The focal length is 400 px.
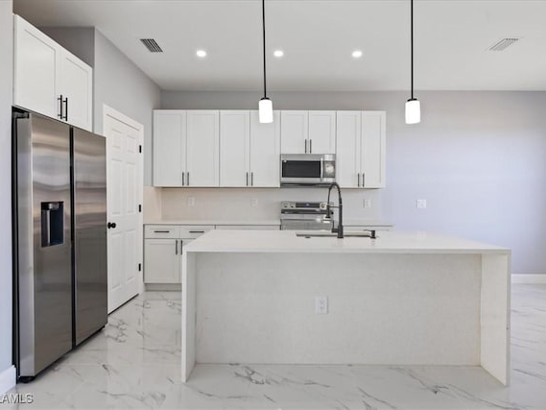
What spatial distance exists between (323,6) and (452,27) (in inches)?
46.3

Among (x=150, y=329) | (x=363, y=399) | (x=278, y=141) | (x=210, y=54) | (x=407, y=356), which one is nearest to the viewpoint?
(x=363, y=399)

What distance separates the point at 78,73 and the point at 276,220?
9.55 feet

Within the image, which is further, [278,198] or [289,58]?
[278,198]

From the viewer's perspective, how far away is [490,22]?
129 inches

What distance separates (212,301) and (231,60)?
2.67 metres

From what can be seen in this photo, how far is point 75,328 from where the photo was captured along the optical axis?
2801 millimetres

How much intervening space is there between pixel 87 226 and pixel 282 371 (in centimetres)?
175

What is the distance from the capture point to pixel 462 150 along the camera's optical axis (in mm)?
5380

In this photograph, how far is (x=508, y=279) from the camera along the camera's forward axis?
232cm

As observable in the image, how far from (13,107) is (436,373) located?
10.0 ft

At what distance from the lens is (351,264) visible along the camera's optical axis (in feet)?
8.73

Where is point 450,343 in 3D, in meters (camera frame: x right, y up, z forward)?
(1.18, -0.92, 2.65)

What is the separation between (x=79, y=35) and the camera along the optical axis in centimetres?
343

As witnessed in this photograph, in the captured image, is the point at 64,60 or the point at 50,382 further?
the point at 64,60

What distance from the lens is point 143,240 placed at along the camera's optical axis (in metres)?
4.65

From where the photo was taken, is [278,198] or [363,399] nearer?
[363,399]

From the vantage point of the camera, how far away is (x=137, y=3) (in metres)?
3.00

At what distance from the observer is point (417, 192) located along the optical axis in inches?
213

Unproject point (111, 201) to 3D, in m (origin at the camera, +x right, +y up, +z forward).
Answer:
(-1.52, 0.04, 3.76)

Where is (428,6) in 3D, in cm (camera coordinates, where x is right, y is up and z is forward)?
(117, 150, 300)

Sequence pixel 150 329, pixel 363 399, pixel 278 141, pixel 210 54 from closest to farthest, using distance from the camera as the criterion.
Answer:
pixel 363 399 < pixel 150 329 < pixel 210 54 < pixel 278 141

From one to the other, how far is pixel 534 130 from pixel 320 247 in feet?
15.1
